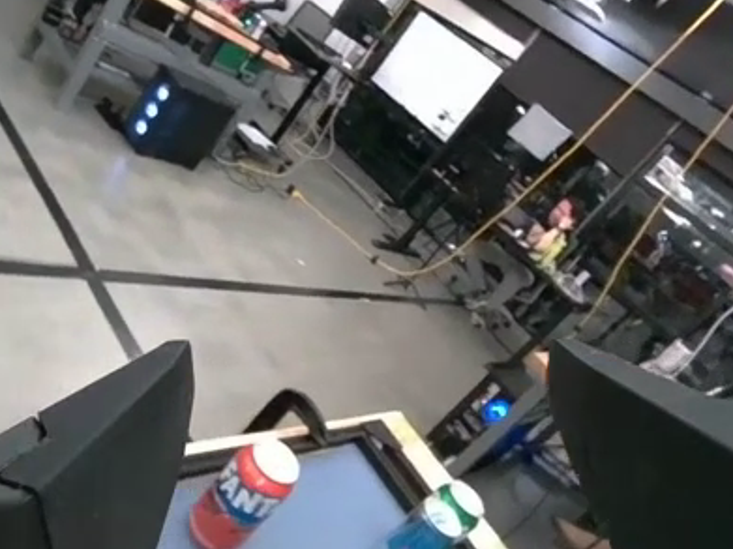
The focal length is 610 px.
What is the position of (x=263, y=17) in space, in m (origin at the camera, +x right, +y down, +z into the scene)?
(-0.621, -1.538, 3.550)

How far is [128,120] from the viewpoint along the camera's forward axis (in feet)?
10.763

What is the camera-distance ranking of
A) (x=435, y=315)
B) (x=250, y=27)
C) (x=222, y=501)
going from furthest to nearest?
1. (x=435, y=315)
2. (x=250, y=27)
3. (x=222, y=501)

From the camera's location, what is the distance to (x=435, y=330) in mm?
4156

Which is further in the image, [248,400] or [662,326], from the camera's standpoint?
[662,326]

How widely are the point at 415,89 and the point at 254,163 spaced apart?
1297mm

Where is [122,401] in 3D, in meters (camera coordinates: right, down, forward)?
(-0.032, 0.017, 0.077)

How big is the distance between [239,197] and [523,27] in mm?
2367

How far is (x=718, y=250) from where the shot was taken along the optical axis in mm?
3886

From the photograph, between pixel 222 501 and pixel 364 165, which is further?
pixel 364 165

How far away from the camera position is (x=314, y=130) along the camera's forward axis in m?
5.307

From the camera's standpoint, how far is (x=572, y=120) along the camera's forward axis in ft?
13.640

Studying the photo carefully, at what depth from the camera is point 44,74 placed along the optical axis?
330.1cm

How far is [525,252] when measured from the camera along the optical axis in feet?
12.879

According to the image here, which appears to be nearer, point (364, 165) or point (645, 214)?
point (645, 214)

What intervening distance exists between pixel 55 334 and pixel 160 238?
0.944m

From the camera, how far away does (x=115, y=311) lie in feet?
7.008

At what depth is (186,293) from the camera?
253.1 cm

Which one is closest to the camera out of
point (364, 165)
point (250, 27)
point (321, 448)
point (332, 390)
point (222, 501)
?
point (222, 501)

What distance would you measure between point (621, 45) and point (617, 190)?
0.960 metres

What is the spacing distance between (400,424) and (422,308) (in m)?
3.242

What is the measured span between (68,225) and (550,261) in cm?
282.3

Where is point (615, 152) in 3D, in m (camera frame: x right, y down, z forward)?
(1.611, -0.795, 4.061)
